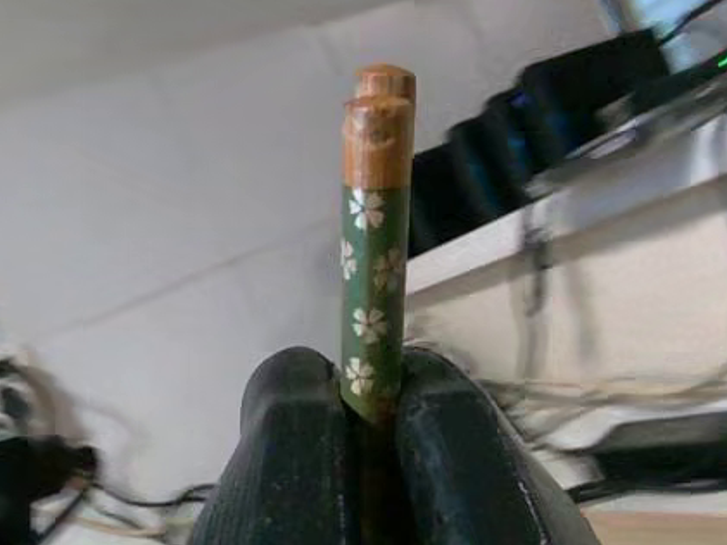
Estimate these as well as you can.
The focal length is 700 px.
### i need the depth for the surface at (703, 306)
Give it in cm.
56.7 centimeters, roughly.

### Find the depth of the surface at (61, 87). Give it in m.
Looks like 0.883 meters.

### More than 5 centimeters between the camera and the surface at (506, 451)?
yes

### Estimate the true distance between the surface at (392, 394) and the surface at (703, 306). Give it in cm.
Around 55.6 centimeters, point to point.

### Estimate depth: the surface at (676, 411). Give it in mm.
Approximately 615 millimeters.

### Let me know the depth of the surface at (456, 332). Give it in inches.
Somewhere near 34.1 inches.

